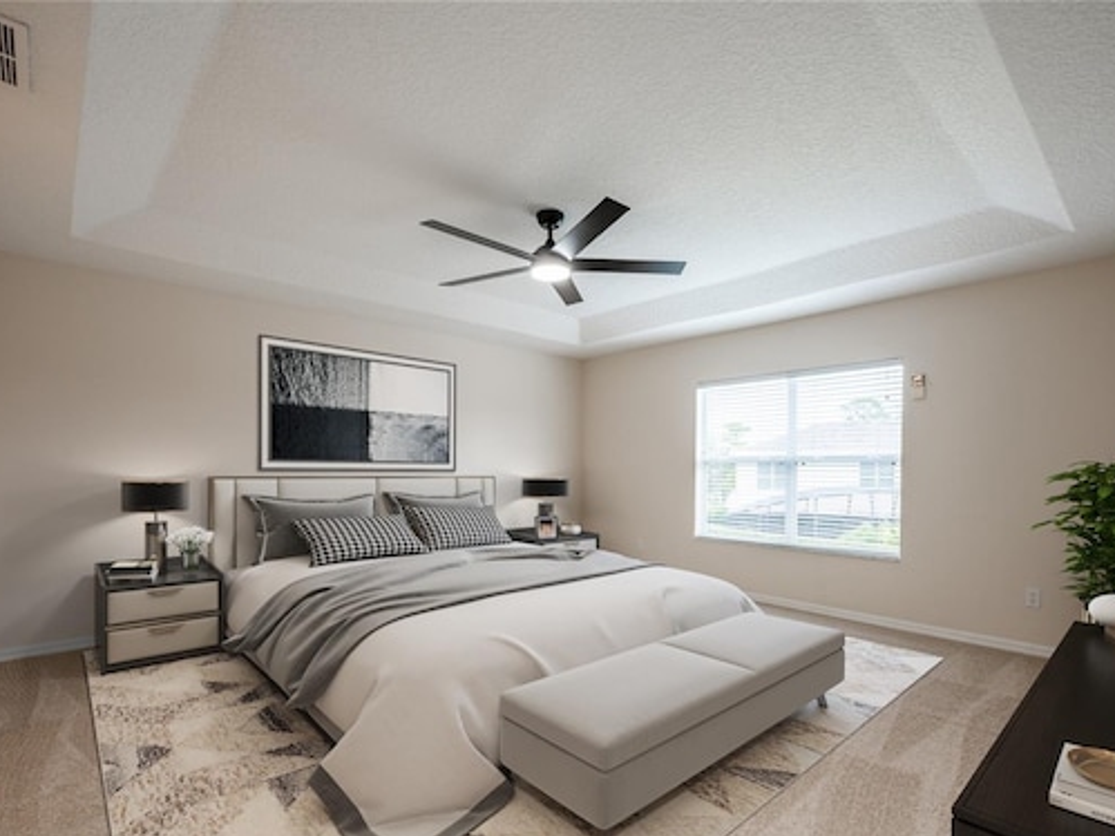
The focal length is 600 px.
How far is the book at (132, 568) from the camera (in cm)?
342.4
